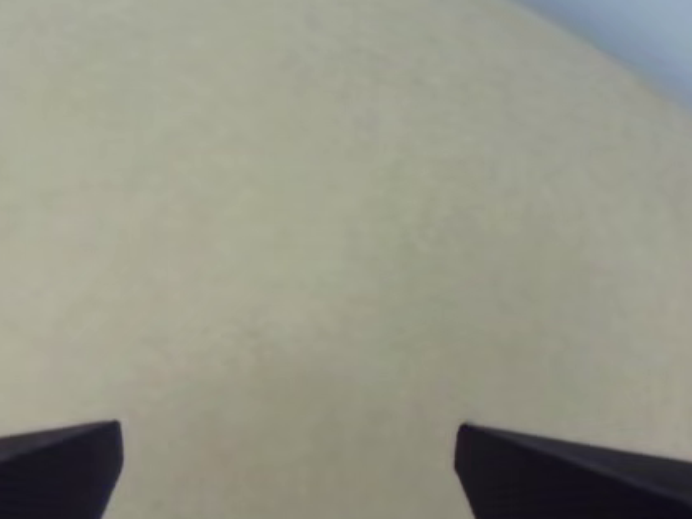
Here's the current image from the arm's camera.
### How big is the depth gap between point column 434, row 218 and point column 172, row 190?
a) 4.9 centimetres
b) 8.0 centimetres
c) 3.0 centimetres
a

### distance camera point column 631, row 486
a) 11.6 centimetres
b) 42.8 centimetres
c) 22.3 centimetres
d) 6.0 centimetres
d

### checking depth order, point column 478, row 473 or point column 476, row 407 nearer the camera?
a) point column 476, row 407
b) point column 478, row 473
b

### Work out how far point column 73, row 88 is from the camera's viewpoint.
a) 52.7 centimetres
b) 7.2 centimetres
c) 27.2 centimetres
d) 14.0 centimetres
c

